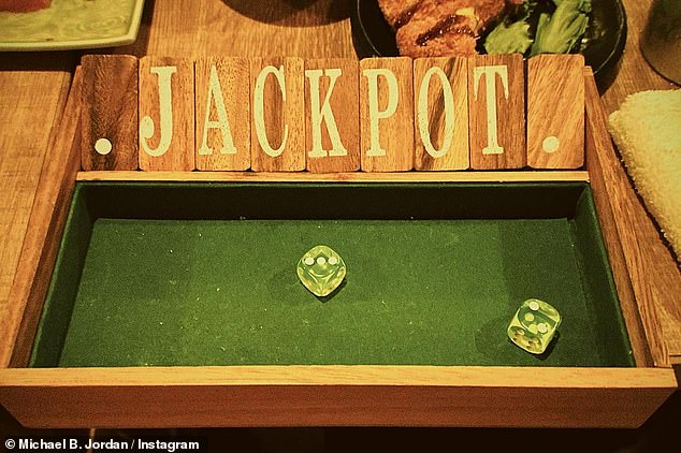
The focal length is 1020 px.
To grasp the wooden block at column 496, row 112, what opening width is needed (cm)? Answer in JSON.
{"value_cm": 2.1}
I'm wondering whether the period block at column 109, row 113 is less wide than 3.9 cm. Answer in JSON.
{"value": true}
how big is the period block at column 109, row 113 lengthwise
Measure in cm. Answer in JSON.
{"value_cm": 4.3}
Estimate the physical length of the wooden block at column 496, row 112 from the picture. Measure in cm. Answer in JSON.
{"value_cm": 4.3}
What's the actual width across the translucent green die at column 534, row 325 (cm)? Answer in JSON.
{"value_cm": 1.5}
